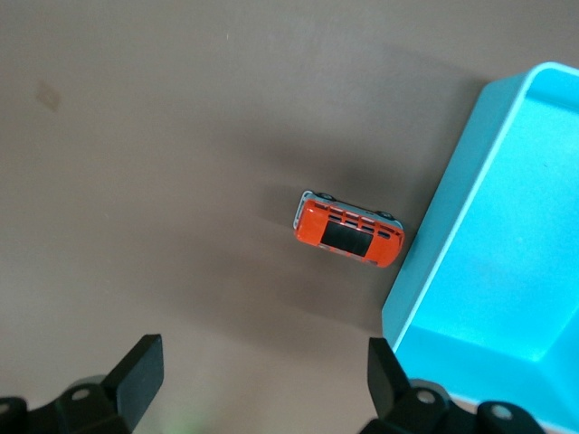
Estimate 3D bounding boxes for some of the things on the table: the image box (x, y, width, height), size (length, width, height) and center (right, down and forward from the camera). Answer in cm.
- orange toy bus: [293, 191, 111, 76]; [11.3, 4.9, 5.9]; [6.4, 0.8, 38.5] cm

